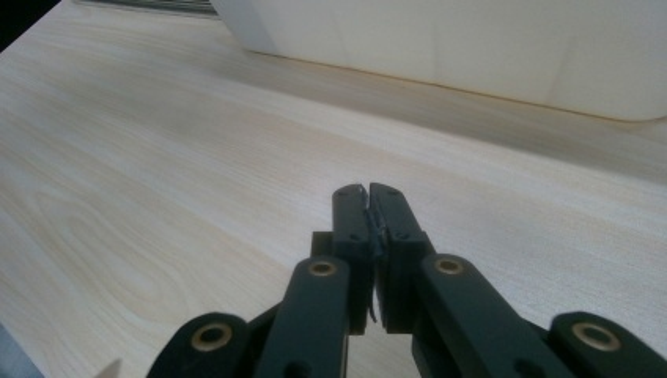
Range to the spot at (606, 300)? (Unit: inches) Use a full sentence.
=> The camera depth at the spot at (606, 300) is 5.3 in.
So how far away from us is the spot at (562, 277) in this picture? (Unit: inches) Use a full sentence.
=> The distance between the lens and the spot at (562, 277) is 5.6 in.
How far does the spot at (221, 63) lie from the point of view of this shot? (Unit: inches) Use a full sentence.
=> The z-distance from the camera to the spot at (221, 63) is 10.8 in.
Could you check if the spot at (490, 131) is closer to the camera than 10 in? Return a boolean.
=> True
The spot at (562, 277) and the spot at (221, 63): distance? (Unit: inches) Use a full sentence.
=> Measured point to point, the spot at (562, 277) and the spot at (221, 63) are 10.5 in apart.
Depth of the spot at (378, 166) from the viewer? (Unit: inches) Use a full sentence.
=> The z-distance from the camera to the spot at (378, 166) is 7.5 in.
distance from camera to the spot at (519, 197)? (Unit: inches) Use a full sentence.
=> Looking through the camera, the spot at (519, 197) is about 6.4 in away.
